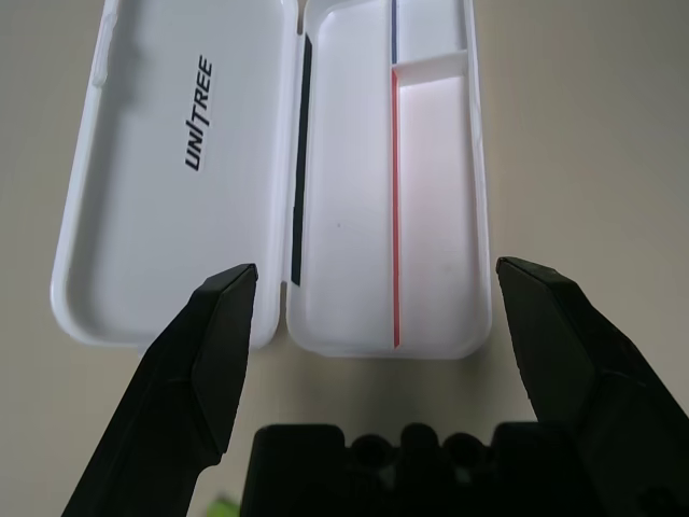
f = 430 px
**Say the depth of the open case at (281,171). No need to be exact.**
approx. 199 mm

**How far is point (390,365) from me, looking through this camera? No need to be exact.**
approx. 174 mm

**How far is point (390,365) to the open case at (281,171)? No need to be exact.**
approx. 100 mm

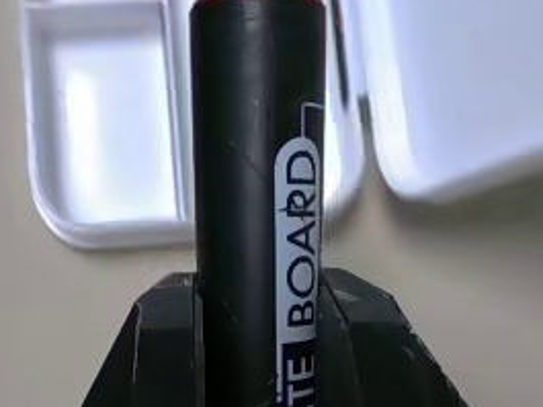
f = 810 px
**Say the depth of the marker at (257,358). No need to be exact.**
approx. 108 mm

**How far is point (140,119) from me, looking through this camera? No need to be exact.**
approx. 211 mm

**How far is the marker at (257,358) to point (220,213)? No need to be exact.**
approx. 20 mm

